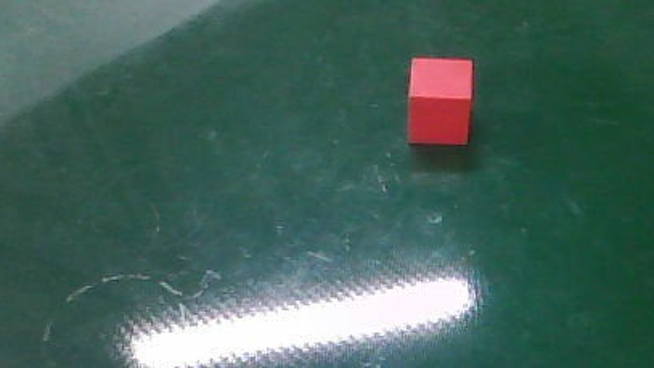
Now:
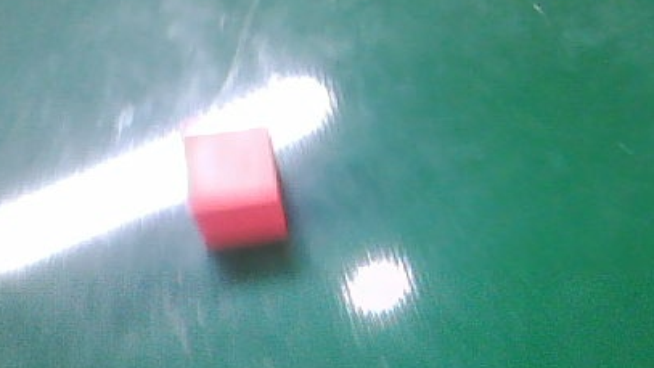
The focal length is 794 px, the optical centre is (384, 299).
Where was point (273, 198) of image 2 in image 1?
[467, 104]
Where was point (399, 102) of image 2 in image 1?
[565, 82]
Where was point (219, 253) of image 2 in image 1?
[418, 143]
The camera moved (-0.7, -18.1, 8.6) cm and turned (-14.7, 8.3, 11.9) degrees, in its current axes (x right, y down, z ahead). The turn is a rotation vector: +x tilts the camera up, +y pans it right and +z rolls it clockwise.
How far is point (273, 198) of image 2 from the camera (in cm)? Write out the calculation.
Same point in image 1: (467, 104)
Lens distortion: small
Without the rotation = (467, 104) rotated by (14.7, -8.3, -11.9) degrees = (285, -133)
Parallax in y = -133 − 198 = -331 px
Pixels from centre = -133 − 299 = -432 px
Depth = (focal length × move down − pixels from centre × move ahead) / parallax = (794 × (-18.1) − (-432) × 8.6) / (-331) = (-14371.4 − (-3715.2)) / (-331) = -10656.2 / (-331) = 32.2 cm
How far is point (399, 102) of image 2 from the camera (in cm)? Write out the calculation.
Same point in image 1: (565, 82)
Lens distortion: small
Without the rotation = (565, 82) rotated by (14.7, -8.3, -11.9) degrees = (386, -176)
Parallax in y = -176 − 102 = -278 px
Pixels from centre = -176 − 299 = -475 px
Depth = (focal length × move down − pixels from centre × move ahead) / parallax = (794 × (-18.1) − (-475) × 8.6) / (-278) = (-14371.4 − (-4085)) / (-278) = -10286.4 / (-278) = 37.0 cm
